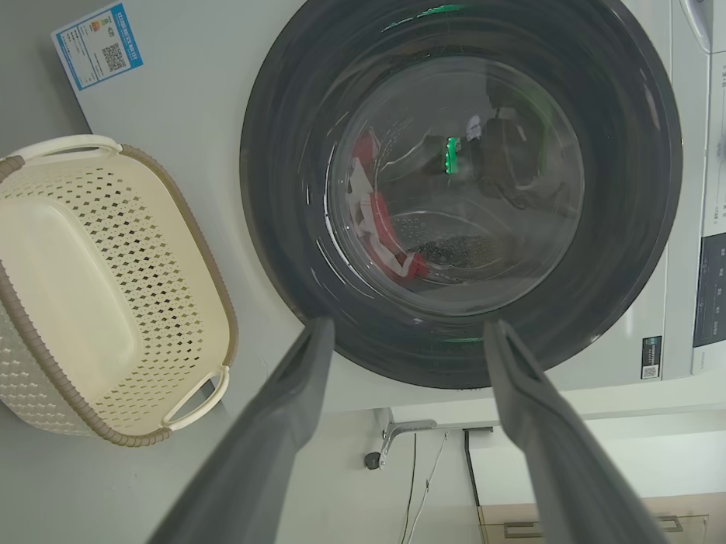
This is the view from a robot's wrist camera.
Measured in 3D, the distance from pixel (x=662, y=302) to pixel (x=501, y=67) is 306 mm.
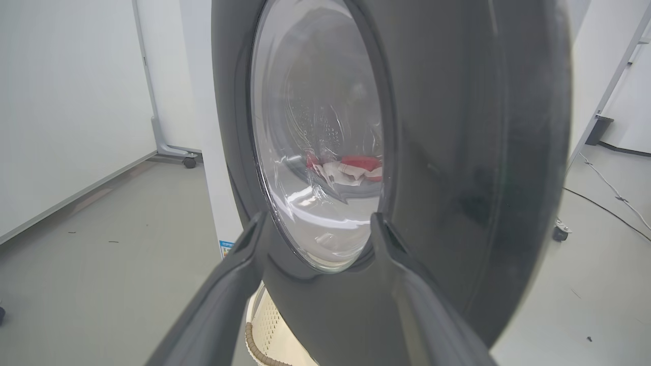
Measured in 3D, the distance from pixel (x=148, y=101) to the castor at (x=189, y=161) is 307 mm.
